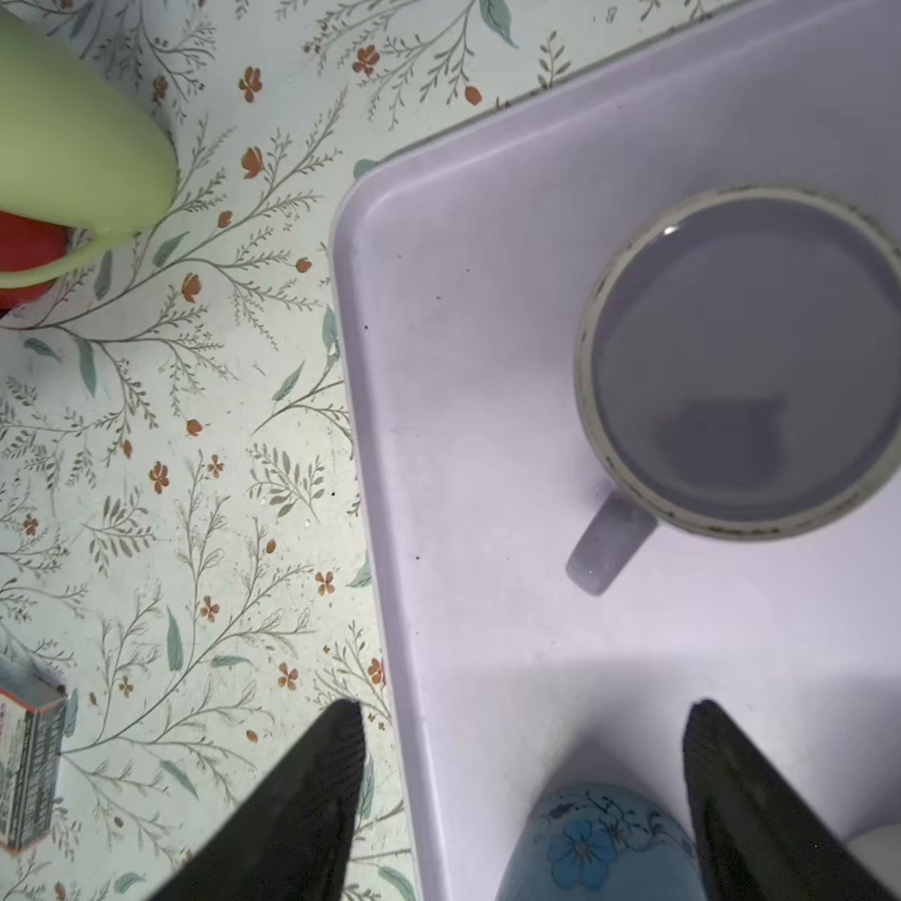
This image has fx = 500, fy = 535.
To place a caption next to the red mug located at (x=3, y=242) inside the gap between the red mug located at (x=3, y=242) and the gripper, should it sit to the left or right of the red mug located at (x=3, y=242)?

right

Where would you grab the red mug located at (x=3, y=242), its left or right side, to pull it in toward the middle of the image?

right

